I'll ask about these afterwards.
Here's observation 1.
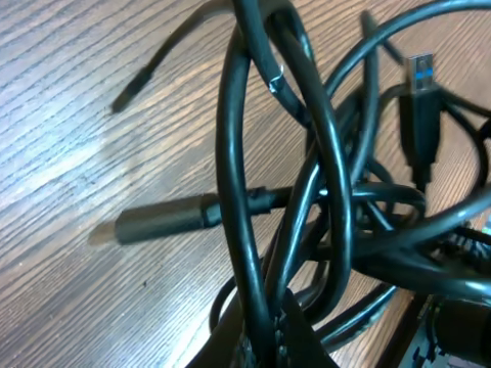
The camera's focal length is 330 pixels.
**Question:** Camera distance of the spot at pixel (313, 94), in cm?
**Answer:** 8.3

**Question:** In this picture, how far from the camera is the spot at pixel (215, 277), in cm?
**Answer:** 28.8

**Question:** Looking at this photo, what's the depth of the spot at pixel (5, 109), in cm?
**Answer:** 23.4

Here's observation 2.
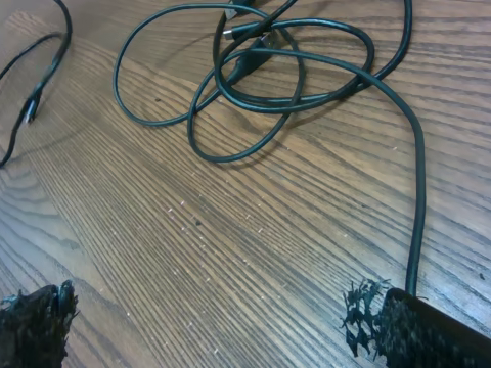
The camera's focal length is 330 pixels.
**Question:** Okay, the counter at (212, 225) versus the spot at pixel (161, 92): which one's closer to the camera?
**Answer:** counter at (212, 225)

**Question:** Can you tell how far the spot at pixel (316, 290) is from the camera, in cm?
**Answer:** 17.0

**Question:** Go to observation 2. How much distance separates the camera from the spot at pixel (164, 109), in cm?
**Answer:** 28.9

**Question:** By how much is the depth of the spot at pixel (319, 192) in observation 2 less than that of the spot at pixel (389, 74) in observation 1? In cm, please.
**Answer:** 22.6

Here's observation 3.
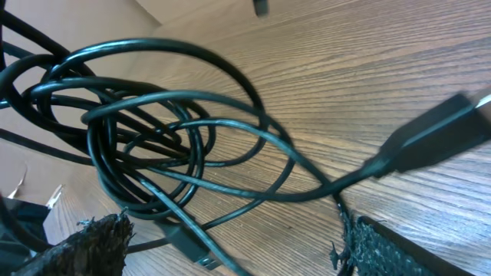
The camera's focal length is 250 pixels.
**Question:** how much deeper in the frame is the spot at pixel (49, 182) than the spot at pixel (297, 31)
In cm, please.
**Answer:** 40.0

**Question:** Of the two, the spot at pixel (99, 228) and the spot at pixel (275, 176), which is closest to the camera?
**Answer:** spot at pixel (99, 228)

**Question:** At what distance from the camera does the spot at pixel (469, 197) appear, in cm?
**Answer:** 18.9

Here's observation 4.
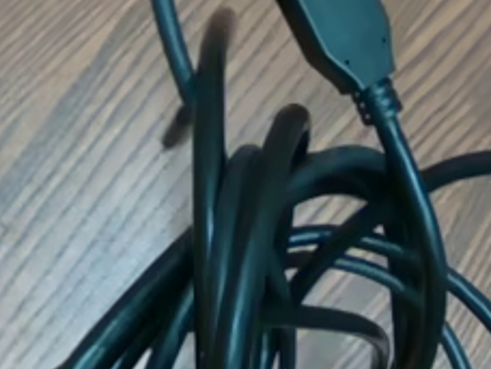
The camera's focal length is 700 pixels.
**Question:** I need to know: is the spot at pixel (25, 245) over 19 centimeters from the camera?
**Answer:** Yep

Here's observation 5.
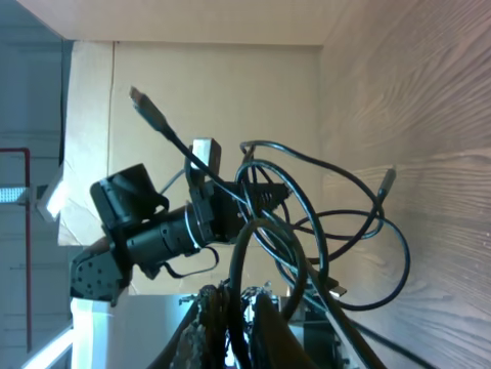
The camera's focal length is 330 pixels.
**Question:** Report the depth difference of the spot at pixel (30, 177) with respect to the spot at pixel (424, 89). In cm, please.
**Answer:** 232.4

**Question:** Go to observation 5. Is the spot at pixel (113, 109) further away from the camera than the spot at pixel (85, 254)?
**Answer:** Yep

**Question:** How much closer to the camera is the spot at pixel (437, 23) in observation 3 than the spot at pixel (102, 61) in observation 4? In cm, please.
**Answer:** 8.4

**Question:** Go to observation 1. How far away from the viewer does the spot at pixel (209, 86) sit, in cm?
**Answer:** 30.3

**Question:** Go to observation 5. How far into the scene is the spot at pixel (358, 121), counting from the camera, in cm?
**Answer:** 63.8

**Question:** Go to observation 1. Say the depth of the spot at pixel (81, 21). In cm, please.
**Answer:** 26.1

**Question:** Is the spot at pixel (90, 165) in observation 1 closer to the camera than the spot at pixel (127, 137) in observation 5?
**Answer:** Yep

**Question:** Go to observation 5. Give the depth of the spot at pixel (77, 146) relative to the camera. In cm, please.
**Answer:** 101.7

